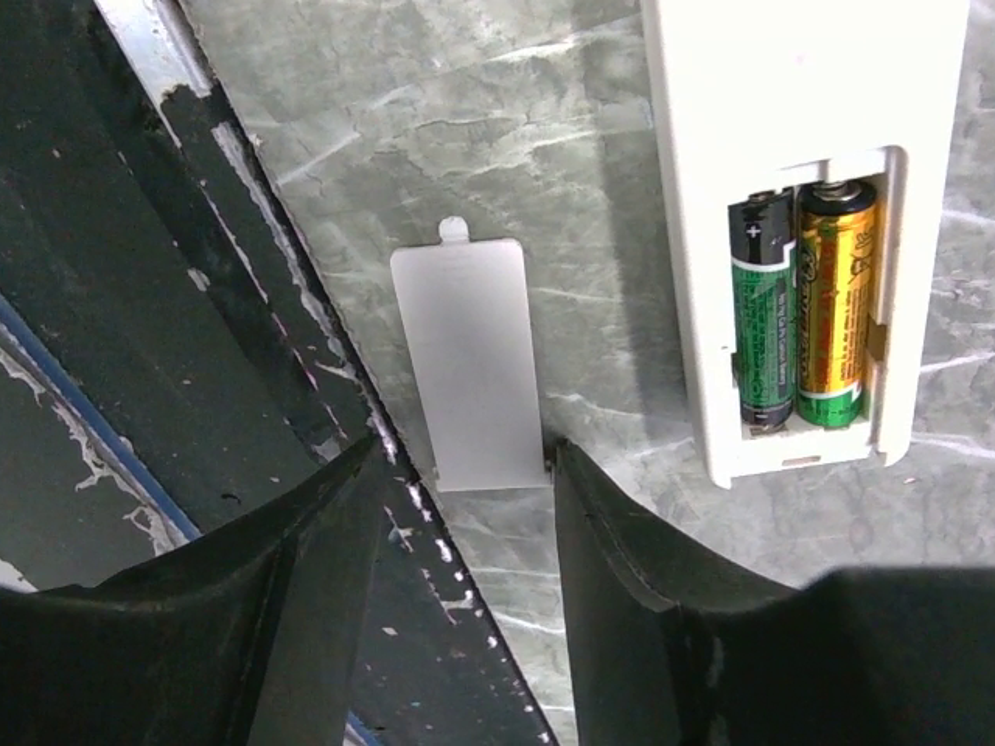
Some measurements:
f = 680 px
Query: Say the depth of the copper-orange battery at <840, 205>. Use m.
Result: 0.095 meters.
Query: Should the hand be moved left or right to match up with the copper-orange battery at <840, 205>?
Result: Right.
